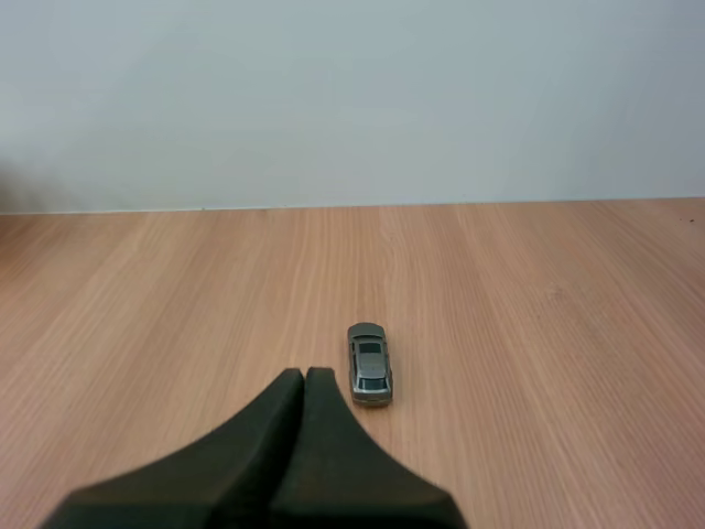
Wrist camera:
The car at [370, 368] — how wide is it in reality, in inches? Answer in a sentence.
The true width of the car at [370, 368] is 0.9 inches.
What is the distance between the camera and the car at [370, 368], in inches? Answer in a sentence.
The camera is separated from the car at [370, 368] by 10.3 inches.
